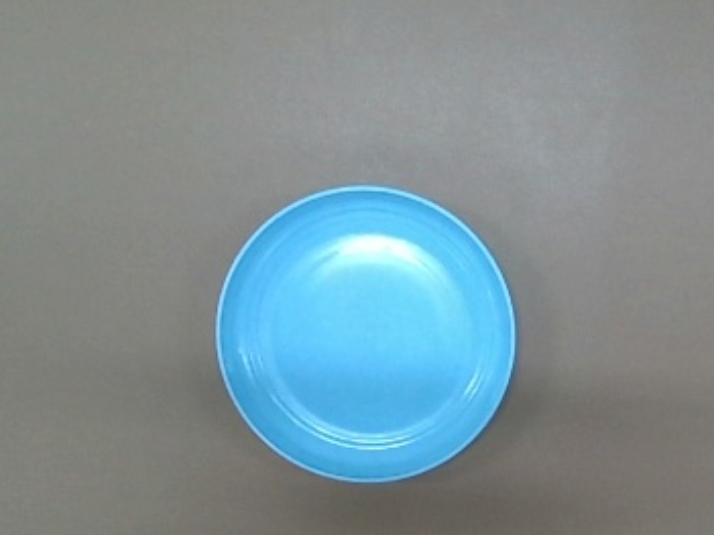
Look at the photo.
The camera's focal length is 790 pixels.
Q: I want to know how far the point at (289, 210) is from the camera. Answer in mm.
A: 526
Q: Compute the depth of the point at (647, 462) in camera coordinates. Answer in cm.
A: 52.5
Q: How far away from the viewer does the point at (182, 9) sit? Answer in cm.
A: 55.5
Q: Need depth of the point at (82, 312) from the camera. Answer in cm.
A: 57.4
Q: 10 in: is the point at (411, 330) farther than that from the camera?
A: Yes.
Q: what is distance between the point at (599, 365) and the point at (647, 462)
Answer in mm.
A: 79
